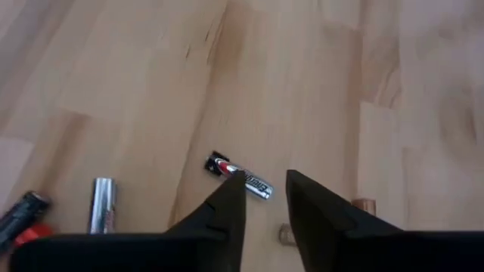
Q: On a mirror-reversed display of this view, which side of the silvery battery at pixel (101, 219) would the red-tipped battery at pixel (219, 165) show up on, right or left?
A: left
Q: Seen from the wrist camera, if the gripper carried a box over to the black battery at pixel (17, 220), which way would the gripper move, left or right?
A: left
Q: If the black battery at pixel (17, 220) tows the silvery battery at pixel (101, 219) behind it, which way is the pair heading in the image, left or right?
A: left
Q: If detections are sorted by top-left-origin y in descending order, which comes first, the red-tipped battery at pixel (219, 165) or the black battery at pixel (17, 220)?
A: the black battery
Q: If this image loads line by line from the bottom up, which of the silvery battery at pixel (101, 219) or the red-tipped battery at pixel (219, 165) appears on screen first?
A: the silvery battery
